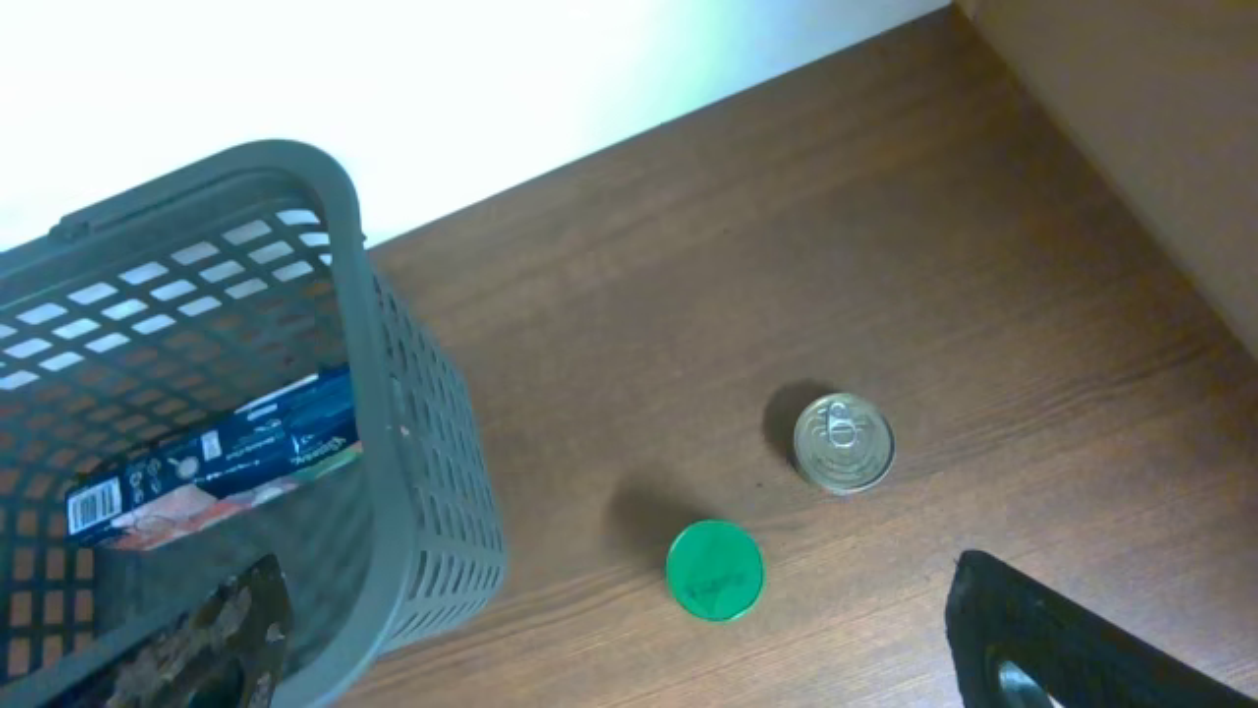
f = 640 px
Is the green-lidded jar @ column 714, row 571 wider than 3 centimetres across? Yes
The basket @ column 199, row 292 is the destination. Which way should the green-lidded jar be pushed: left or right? Left
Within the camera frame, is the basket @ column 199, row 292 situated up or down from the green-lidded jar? Up
